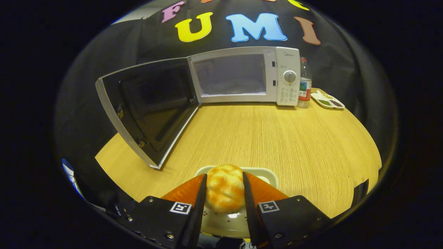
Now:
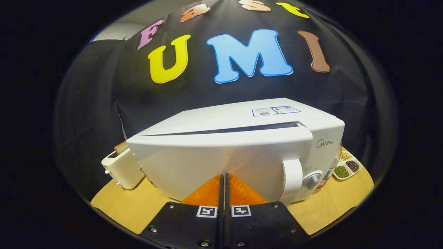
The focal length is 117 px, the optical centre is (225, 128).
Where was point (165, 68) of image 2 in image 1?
[192, 32]
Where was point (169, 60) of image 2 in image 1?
[195, 28]
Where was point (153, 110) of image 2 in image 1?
hidden
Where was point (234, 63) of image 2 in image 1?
[245, 31]
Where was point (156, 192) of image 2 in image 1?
hidden
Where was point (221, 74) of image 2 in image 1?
[236, 36]
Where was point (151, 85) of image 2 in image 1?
[177, 44]
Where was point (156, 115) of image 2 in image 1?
hidden
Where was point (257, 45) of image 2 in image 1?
[262, 22]
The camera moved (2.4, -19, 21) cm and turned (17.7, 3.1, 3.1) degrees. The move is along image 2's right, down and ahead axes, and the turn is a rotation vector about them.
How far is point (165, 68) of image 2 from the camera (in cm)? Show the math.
Match in image 1: (192, 32)
Lens distortion: too large to triangulate
Depth ~ 49.1 cm
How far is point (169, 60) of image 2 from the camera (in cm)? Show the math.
Match in image 1: (195, 28)
Lens distortion: too large to triangulate
Depth ~ 47.3 cm
